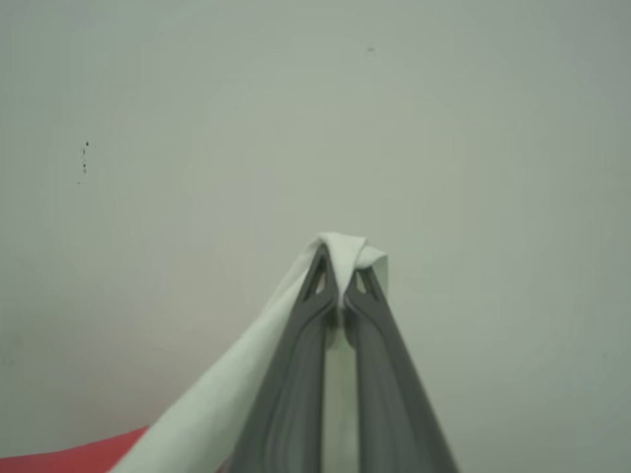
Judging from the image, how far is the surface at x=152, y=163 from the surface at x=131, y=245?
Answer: 9.2 centimeters
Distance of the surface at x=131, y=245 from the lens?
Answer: 36.3 centimeters
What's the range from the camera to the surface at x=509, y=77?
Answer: 31.7 centimeters
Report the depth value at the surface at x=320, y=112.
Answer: 35.0 centimeters
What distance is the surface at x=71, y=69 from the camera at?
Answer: 38.0 centimeters
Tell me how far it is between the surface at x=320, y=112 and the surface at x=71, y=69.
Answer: 29.8 centimeters
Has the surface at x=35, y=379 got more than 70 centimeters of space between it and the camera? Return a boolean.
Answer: false
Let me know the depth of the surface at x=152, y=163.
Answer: 35.9 centimeters
